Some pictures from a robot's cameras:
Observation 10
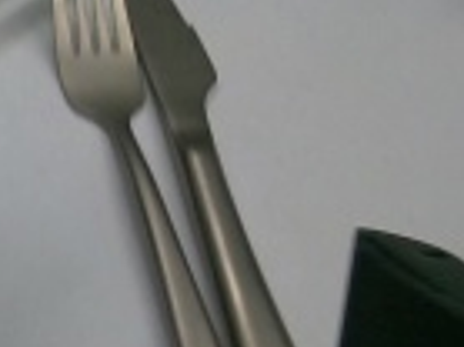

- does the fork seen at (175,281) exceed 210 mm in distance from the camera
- No
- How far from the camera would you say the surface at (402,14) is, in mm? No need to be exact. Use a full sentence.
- Measured from the camera, the surface at (402,14) is 267 mm away.
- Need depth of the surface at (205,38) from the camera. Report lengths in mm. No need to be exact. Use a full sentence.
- Measured from the camera, the surface at (205,38) is 235 mm away.
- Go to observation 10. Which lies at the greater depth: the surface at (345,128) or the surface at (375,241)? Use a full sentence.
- Looking at the surface at (345,128) and the surface at (375,241), the one further back is the surface at (345,128).
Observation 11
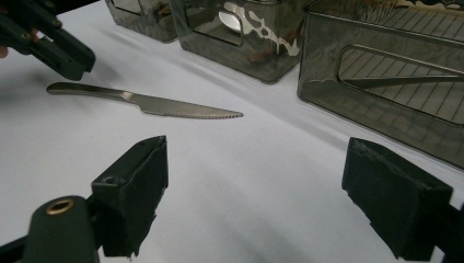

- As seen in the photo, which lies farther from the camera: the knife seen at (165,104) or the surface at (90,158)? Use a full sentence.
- Of the two, the knife seen at (165,104) and the surface at (90,158), the farther is the knife seen at (165,104).
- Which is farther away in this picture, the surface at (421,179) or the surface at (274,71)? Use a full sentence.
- Of the two, the surface at (421,179) and the surface at (274,71), the farther is the surface at (274,71).
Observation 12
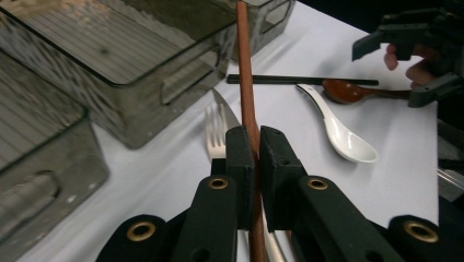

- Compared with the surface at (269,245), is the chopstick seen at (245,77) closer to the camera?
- Yes
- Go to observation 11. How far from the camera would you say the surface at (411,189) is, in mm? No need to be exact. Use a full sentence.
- Seen from the camera, the surface at (411,189) lies at a depth of 64 mm.
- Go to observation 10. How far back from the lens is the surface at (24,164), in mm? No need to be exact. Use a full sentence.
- The surface at (24,164) appears at a camera distance of 184 mm.
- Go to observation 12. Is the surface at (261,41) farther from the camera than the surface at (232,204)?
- Yes
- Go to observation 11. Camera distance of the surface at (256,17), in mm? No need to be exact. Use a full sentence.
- By my estimate, the surface at (256,17) is 196 mm from the camera.
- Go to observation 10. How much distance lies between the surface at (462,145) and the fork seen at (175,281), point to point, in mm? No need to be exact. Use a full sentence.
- Going straight from the surface at (462,145) to the fork seen at (175,281) covers 103 mm.
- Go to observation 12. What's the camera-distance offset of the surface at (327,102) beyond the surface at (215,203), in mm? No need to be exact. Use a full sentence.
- The depth of the surface at (327,102) exceeds that of the surface at (215,203) by 245 mm.
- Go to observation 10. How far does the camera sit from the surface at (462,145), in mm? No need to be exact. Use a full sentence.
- From the lens, the surface at (462,145) is about 229 mm away.
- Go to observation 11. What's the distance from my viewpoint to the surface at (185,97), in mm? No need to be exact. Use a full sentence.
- The range from the camera to the surface at (185,97) is 237 mm.
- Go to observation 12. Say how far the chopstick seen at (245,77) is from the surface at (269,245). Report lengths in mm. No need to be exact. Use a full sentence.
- The distance from the chopstick seen at (245,77) to the surface at (269,245) is 133 mm.
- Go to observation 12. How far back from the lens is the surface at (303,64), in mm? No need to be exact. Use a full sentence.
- The camera is separated from the surface at (303,64) by 346 mm.
